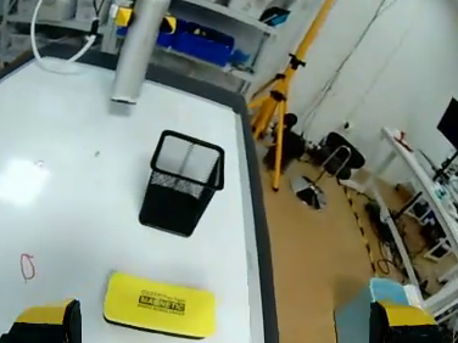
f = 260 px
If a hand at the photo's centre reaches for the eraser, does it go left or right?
Left.
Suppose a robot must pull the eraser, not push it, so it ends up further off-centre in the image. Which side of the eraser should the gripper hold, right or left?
Left.
